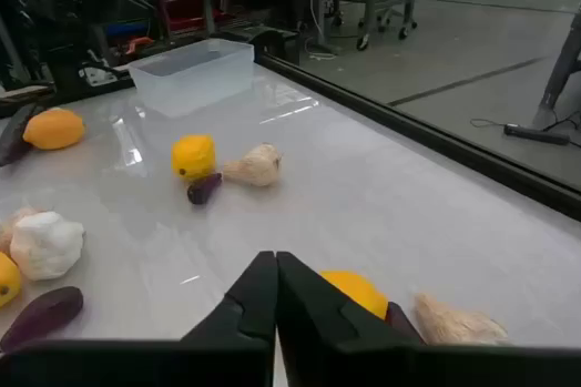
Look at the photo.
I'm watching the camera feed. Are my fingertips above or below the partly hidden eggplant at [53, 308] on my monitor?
Above
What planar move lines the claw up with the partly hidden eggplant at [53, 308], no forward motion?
Left: 5.8 in and down: 4.2 in
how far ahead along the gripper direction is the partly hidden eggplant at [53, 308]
Approx. 4.6 in
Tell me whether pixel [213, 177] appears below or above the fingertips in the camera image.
Above
